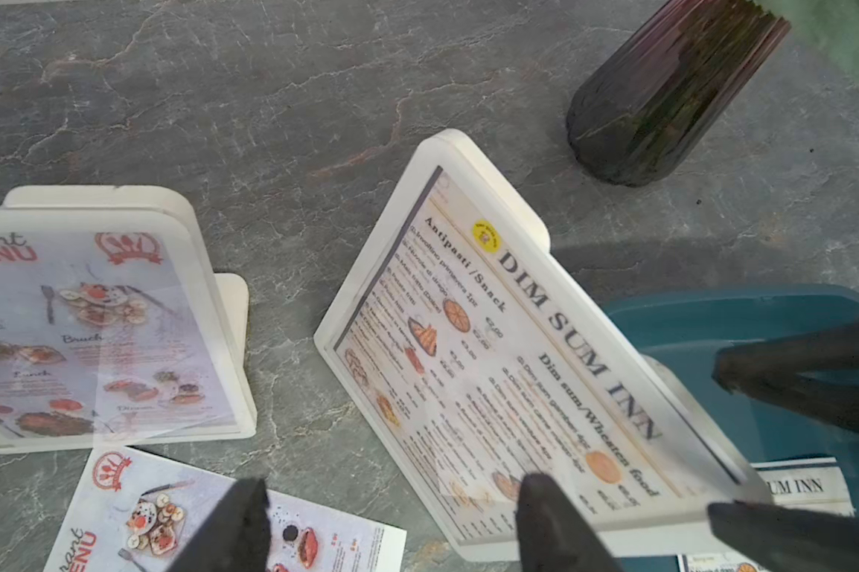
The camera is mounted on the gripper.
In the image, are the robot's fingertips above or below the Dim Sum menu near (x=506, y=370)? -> Below
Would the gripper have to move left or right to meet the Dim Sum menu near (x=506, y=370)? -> Right
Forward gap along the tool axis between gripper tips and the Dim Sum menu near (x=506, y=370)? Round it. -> 4 inches
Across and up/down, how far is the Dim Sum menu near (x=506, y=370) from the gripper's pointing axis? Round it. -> 2 inches to the right; 2 inches down
